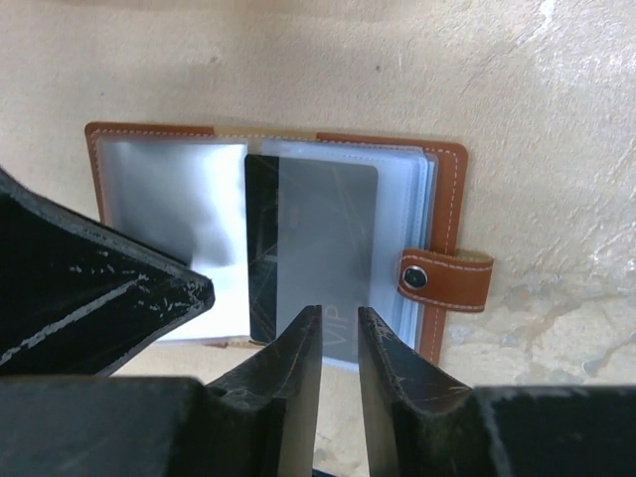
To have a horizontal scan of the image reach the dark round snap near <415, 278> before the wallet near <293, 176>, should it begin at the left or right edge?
right
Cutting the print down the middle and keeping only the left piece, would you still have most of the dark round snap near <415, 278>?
no
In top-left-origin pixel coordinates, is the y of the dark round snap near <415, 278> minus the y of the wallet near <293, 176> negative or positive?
positive
